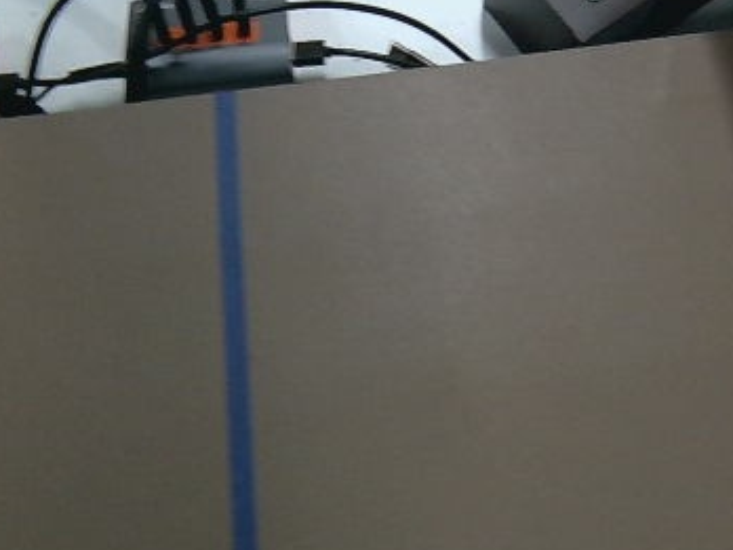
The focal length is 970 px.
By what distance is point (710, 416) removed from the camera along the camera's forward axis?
411 millimetres

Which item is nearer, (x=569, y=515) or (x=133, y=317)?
(x=569, y=515)

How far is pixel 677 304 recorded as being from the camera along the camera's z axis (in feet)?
1.393

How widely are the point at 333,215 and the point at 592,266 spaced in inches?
4.67

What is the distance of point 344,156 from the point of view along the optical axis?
0.449 m

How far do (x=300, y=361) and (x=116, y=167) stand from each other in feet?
0.410

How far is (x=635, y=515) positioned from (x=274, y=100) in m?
0.245

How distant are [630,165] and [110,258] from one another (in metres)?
0.240

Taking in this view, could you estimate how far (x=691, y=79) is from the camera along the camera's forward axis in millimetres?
453

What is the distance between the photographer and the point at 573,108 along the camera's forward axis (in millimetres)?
451

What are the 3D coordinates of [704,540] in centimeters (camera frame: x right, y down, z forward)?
(14.0, 11.0, 39.8)

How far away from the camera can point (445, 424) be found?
0.415m

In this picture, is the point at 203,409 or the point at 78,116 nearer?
the point at 203,409

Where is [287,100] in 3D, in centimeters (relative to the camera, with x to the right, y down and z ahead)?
(-3.7, -8.2, 45.7)

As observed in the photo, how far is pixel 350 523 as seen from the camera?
0.406 m

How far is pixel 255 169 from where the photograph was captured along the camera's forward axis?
44.9cm

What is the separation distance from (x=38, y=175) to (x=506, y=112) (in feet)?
0.713

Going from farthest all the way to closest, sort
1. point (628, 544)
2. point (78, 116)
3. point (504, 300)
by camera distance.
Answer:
point (78, 116) → point (504, 300) → point (628, 544)

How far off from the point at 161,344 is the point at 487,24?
11.14 inches

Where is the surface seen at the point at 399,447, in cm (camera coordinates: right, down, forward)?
(1.4, 7.3, 41.3)

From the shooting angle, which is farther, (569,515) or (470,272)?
(470,272)

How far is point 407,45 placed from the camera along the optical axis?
570 mm

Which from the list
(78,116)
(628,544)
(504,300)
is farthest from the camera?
(78,116)
